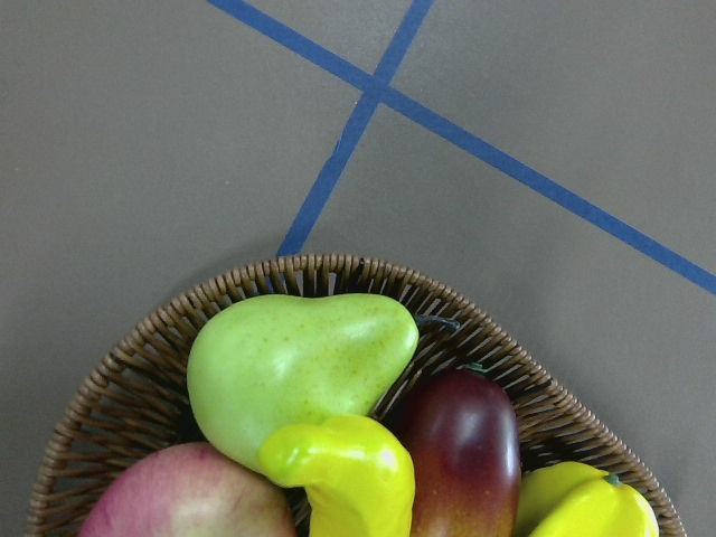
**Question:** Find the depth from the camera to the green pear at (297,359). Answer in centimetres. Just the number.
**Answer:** 18.7

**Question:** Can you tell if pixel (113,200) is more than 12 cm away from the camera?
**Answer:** Yes.

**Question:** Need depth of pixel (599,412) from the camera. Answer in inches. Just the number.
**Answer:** 11.4

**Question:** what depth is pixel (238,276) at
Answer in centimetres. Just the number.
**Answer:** 22.1

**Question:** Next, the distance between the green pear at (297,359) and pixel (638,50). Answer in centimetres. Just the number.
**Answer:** 27.8

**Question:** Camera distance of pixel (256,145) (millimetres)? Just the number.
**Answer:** 266

